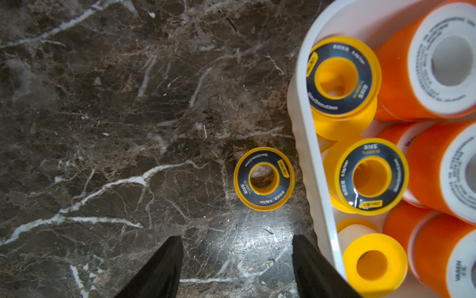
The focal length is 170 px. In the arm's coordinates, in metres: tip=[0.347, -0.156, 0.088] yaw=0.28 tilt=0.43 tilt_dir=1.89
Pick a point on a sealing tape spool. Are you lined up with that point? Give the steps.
Sealing tape spool: at (265, 199)
Where the gripper would land: (237, 197)
Gap right in the image ≈ 0.027 m
Gap up in the image ≈ 0.004 m
Image right, in the arm's axes = (cos(yaw), sin(yaw)) = (cos(0.28), sin(0.28)) = (0.961, 0.276)
Image up, in the arm's axes = (-sin(yaw), cos(yaw)) = (-0.276, 0.961)
Move = gap right × image right + gap up × image up = 0.027 × (0.961, 0.276) + 0.004 × (-0.276, 0.961) = (0.025, 0.011) m
Target = tip + move = (0.347, -0.156) + (0.025, 0.011) = (0.372, -0.145) m
Distance to move = √(0.025² + 0.011²) = 0.027 m
Lined up (within 0.02 m)? 0.027 ≥ 0.02, so no
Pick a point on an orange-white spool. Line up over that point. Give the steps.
Orange-white spool: at (430, 173)
Where the gripper would land: (237, 197)
Gap right in the image ≈ 0.141 m
Gap up in the image ≈ 0.032 m
Image right, in the arm's axes = (cos(yaw), sin(yaw)) = (cos(0.28), sin(0.28)) = (0.961, 0.276)
Image up, in the arm's axes = (-sin(yaw), cos(yaw)) = (-0.276, 0.961)
Move = gap right × image right + gap up × image up = 0.141 × (0.961, 0.276) + 0.032 × (-0.276, 0.961) = (0.127, 0.070) m
Target = tip + move = (0.347, -0.156) + (0.127, 0.070) = (0.474, -0.086) m
Distance to move = √(0.127² + 0.070²) = 0.145 m
Lined up before moving (within 0.02 m)? 0.145 ≥ 0.02, so no
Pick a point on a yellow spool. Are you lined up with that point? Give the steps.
Yellow spool: at (366, 166)
Where the gripper would land: (237, 197)
Gap right in the image ≈ 0.105 m
Gap up in the image ≈ 0.035 m
Image right, in the arm's axes = (cos(yaw), sin(yaw)) = (cos(0.28), sin(0.28)) = (0.961, 0.276)
Image up, in the arm's axes = (-sin(yaw), cos(yaw)) = (-0.276, 0.961)
Move = gap right × image right + gap up × image up = 0.105 × (0.961, 0.276) + 0.035 × (-0.276, 0.961) = (0.091, 0.063) m
Target = tip + move = (0.347, -0.156) + (0.091, 0.063) = (0.438, -0.093) m
Distance to move = √(0.091² + 0.063²) = 0.111 m
Lined up (within 0.02 m)? 0.111 ≥ 0.02, so no
